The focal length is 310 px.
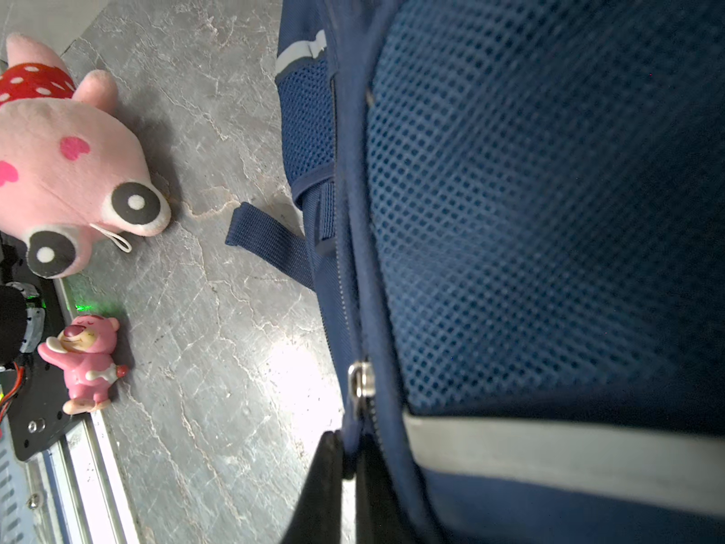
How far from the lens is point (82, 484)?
0.22m

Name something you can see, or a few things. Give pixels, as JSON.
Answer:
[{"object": "metal slider", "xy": [362, 381]}]

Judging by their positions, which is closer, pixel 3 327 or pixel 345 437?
pixel 345 437

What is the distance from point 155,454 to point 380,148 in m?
0.26

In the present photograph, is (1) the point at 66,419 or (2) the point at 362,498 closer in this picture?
(2) the point at 362,498

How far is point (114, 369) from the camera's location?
8.56 inches

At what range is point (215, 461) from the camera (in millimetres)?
198

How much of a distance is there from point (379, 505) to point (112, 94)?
0.32 metres

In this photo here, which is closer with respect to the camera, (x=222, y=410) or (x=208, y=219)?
(x=222, y=410)

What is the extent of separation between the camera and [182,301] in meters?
0.22

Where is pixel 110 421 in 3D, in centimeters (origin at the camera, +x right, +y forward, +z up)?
(-19.4, 22.5, -10.7)

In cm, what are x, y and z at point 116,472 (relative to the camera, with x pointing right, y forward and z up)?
(-18.3, 21.7, -13.9)

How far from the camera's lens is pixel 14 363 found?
0.780 feet

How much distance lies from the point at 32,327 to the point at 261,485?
0.758 ft

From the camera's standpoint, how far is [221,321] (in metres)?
0.21

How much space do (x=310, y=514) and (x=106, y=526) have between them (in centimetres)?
26.4

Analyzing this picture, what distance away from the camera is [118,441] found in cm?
22.0

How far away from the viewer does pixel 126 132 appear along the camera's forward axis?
0.22 metres
